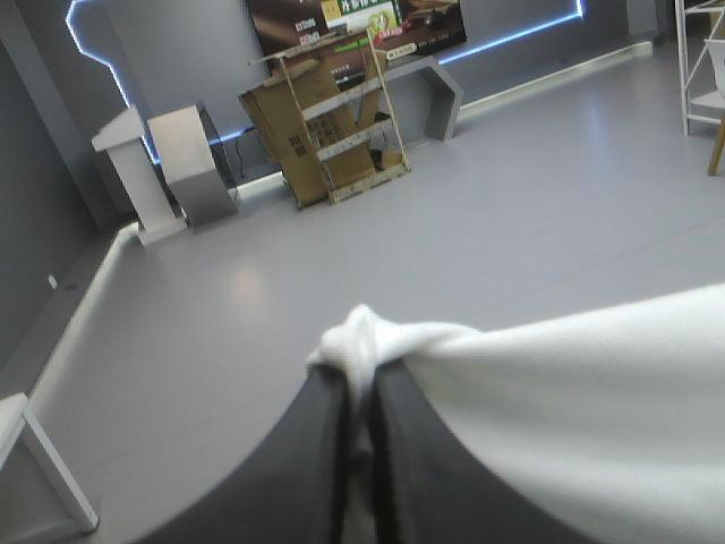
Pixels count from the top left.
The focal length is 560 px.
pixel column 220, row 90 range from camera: 505.1 cm
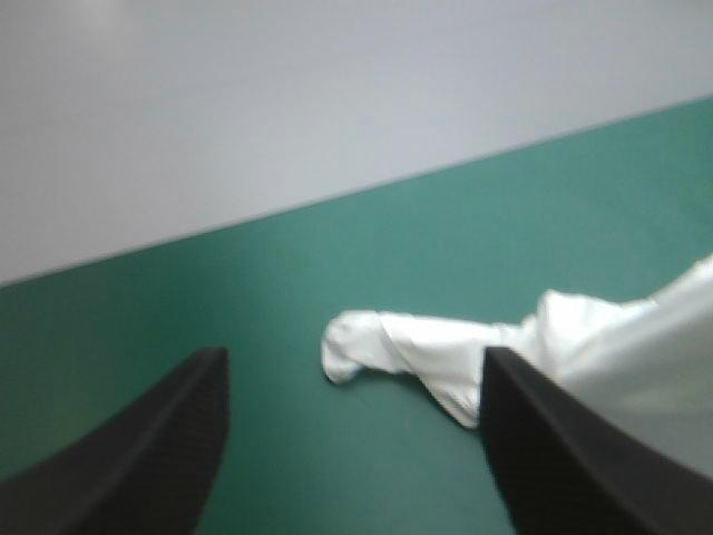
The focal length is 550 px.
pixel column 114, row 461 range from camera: 7.5 cm
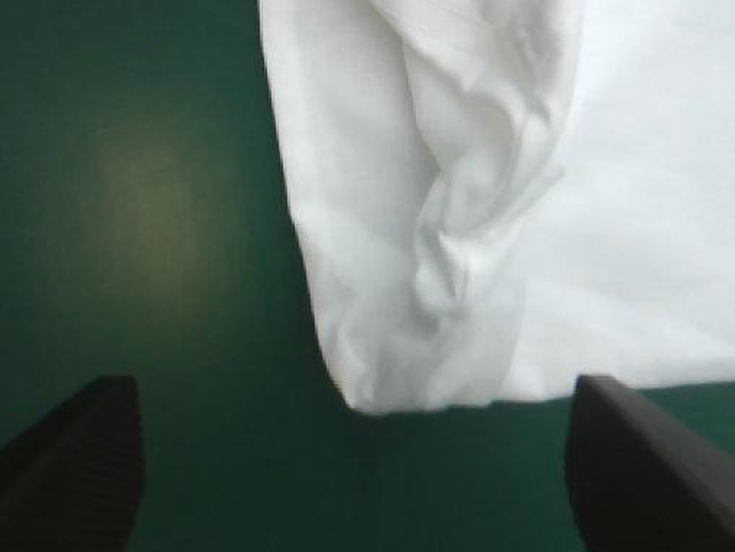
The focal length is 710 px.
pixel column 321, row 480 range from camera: 19.7 cm
